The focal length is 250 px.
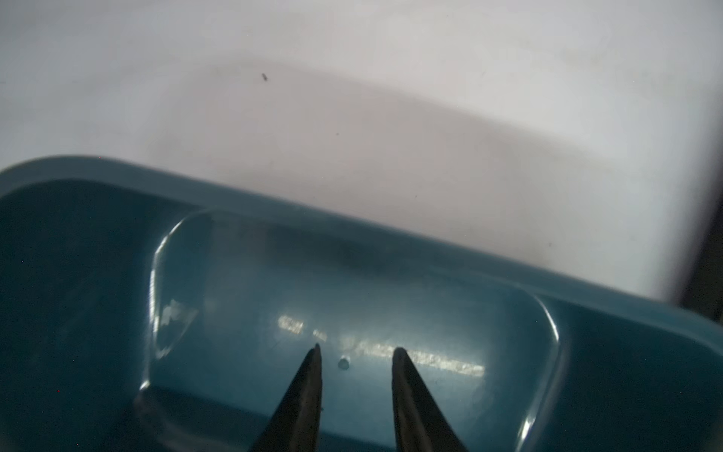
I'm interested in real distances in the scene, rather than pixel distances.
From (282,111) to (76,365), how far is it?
5.45 inches

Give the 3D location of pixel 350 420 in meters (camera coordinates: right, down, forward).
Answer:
(-0.005, 0.106, 0.144)

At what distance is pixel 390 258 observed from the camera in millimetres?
129

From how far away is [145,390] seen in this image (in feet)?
0.465

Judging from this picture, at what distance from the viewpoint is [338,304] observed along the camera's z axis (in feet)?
0.442

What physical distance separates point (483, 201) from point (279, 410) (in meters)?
0.115

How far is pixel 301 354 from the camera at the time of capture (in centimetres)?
13.9

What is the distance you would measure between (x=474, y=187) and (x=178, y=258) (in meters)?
0.154

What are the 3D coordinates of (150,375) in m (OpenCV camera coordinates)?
(-0.116, 0.081, 0.142)

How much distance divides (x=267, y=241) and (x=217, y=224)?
0.026m

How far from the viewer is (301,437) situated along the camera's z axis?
6.3cm

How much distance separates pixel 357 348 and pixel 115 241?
122 mm

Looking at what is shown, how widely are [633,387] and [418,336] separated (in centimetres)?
8.5

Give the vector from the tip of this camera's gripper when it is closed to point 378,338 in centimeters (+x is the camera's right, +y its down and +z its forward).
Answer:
(1.2, 0.9, 4.3)

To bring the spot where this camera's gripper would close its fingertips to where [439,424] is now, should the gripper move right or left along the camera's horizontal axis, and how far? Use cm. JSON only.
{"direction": "right", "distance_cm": 2.0}

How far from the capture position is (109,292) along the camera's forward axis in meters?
0.116

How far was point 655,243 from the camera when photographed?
124 mm

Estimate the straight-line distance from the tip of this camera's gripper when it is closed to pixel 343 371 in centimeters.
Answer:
5.4

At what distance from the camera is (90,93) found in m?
0.123

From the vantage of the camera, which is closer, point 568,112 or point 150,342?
point 568,112

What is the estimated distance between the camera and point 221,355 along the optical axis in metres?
0.140

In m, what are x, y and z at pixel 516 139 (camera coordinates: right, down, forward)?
(0.075, -0.035, 0.120)

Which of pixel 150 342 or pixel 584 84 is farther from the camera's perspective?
pixel 150 342

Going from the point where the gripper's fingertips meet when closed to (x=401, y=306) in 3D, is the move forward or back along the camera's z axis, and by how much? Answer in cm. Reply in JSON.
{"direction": "forward", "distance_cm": 4.0}
